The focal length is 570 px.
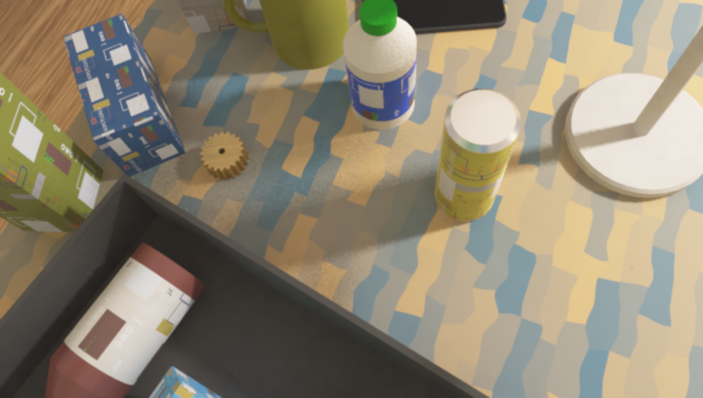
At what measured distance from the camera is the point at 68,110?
1.433m

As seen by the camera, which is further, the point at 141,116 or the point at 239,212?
the point at 239,212

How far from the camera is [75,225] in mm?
517

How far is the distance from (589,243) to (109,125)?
43.0cm

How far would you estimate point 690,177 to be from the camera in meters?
0.495

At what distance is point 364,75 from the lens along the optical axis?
48.1 cm

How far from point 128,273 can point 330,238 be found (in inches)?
6.75

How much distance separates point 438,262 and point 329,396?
0.145 meters

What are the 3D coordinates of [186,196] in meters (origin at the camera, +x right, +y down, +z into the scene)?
(-0.158, -0.002, 0.542)

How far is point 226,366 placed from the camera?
471 mm

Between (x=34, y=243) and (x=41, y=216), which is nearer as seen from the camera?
(x=41, y=216)

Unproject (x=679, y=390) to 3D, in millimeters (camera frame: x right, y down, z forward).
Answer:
(253, 148, 439)

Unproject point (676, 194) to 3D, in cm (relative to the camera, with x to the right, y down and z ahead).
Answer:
(28.8, -0.4, 50.4)

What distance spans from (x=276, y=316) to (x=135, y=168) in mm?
203

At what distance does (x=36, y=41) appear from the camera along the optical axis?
5.036 ft

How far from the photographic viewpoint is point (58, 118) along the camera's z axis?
1426mm

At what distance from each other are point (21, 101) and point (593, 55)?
519mm

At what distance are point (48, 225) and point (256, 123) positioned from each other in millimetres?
213

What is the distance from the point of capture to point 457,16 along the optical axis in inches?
23.39

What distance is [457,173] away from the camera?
16.96 inches
